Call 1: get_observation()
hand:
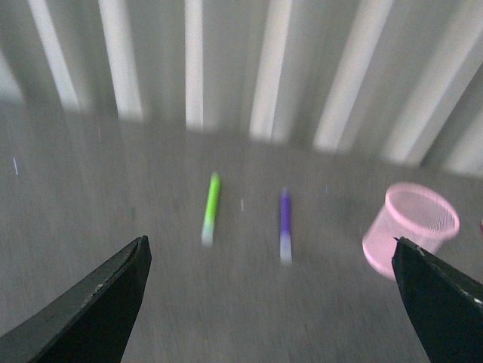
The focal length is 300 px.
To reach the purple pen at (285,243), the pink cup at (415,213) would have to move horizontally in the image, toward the left.
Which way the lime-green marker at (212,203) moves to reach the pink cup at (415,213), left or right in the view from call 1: right.
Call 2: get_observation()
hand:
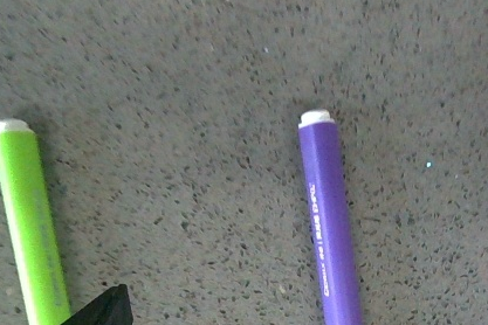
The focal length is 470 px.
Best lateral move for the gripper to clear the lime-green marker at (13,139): right.
